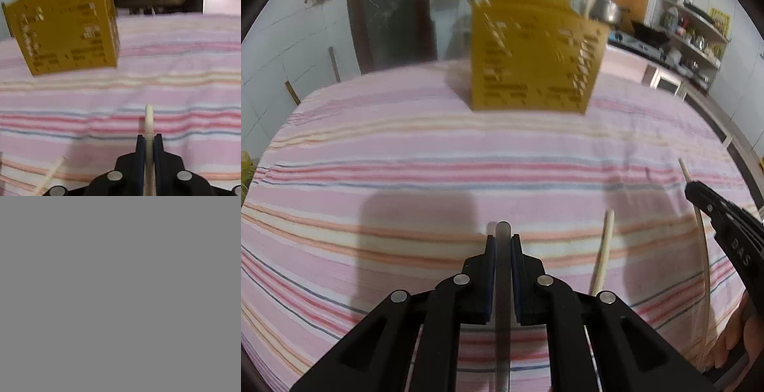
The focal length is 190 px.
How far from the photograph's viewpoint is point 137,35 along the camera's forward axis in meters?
0.327

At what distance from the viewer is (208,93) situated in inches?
7.72

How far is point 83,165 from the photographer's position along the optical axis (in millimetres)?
165

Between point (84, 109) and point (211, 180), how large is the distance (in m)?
0.155

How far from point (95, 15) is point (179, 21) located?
0.626 ft

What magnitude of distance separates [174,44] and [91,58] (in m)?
0.133

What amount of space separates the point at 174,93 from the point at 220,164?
0.320 feet

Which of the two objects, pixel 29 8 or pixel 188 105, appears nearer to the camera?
pixel 188 105

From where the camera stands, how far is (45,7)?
0.712ft

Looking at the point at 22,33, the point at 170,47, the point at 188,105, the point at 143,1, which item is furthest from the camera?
the point at 143,1

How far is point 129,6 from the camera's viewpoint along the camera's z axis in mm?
979

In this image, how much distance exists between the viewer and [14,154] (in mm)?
187

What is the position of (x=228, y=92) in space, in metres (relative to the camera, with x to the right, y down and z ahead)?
(0.123, -0.005, 0.189)

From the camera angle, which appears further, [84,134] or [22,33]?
[22,33]

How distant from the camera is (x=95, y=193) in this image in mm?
64

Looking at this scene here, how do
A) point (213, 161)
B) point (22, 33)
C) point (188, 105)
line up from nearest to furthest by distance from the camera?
point (213, 161) < point (188, 105) < point (22, 33)

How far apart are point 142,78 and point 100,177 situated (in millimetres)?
179

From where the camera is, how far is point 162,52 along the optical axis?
277 mm

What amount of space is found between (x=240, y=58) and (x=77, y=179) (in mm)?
261

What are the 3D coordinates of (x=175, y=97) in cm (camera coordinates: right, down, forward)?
(6.2, 0.0, 20.2)

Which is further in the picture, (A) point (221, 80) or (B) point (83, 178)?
(A) point (221, 80)

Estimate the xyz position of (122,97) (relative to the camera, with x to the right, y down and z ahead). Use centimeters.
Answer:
(0.2, -0.1, 22.0)

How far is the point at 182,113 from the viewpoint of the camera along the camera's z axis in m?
0.185
